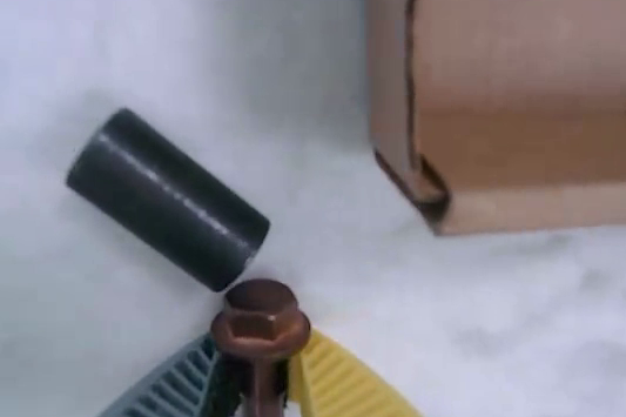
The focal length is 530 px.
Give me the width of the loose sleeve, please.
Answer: 0.7 in or so.
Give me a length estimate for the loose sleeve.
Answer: It measures roughly 1.5 in.
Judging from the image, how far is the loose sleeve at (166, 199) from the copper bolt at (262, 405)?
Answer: They're about 2.0 in apart.
